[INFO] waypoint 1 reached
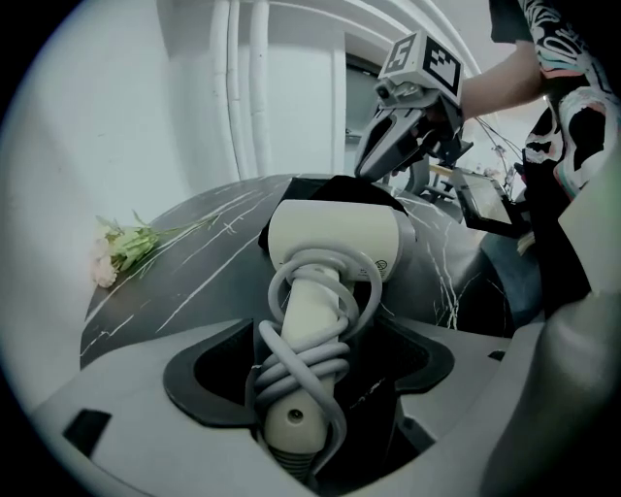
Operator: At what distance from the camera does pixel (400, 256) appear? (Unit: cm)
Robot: around 10.4 centimetres
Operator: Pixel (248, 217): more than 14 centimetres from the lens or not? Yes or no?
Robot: yes
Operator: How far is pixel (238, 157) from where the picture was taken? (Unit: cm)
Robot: around 61.9 centimetres
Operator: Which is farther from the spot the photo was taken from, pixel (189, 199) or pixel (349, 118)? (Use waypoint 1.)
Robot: pixel (349, 118)
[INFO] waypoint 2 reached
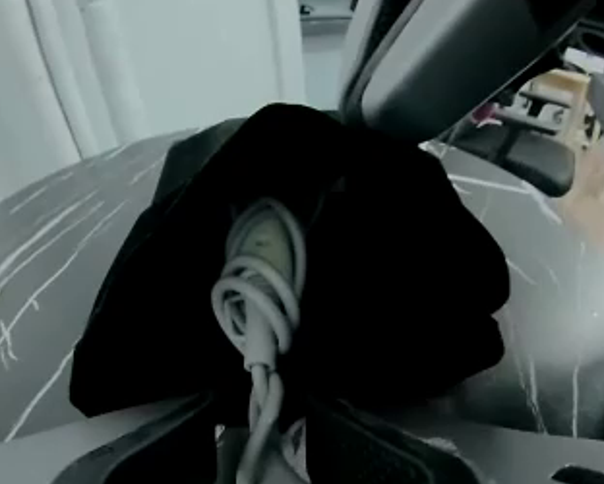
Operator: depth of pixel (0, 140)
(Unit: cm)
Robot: around 52.0 centimetres
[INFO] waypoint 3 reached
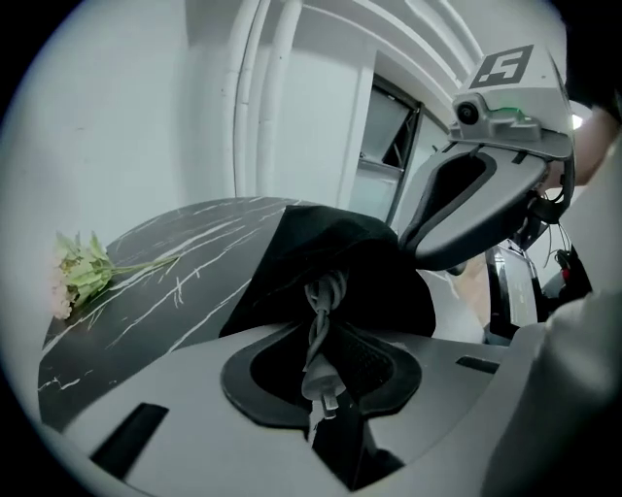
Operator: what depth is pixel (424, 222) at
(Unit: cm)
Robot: around 7.7 centimetres
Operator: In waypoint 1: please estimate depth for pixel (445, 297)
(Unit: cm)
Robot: around 12.0 centimetres
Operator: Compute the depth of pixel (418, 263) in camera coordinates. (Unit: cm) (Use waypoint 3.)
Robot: around 7.3 centimetres
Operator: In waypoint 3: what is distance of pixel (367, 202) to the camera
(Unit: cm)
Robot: around 156.5 centimetres
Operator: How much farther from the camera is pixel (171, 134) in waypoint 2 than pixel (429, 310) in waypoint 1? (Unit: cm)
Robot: 37.3 centimetres
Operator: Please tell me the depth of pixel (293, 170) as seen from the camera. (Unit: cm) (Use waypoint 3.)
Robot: around 82.5 centimetres
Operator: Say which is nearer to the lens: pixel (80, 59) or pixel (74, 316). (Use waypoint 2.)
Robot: pixel (74, 316)
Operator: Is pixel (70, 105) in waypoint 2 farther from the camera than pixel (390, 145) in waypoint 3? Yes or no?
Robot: no
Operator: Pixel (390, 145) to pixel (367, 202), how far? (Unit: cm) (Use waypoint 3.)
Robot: around 78.6 centimetres
